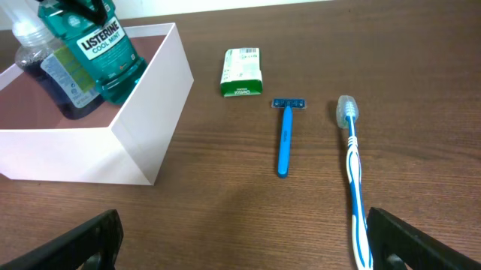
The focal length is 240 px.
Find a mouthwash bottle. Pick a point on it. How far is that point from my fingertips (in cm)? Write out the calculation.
Where the fingertips would meet: at (237, 223), depth ≈ 9.5 cm
Mouthwash bottle: at (80, 21), depth ≈ 26.0 cm
Forward = object depth - fingertip depth = 26.0 - 9.5 = 16.5 cm
Right of the fingertips ≈ -16.9 cm
Down from the fingertips ≈ -15.6 cm
Distance = sqrt(forward^2 + right^2 + down^2) = sqrt(16.5^2 + (-16.9)^2 + (-15.6)^2) = 28.3 cm
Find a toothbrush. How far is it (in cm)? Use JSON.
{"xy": [348, 112], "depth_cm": 26.8}
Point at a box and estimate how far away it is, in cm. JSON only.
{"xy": [102, 148], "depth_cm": 21.6}
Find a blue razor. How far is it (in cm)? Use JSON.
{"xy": [288, 104], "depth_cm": 30.9}
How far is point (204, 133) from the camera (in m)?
0.307
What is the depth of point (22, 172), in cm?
27.0
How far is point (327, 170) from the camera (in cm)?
24.9
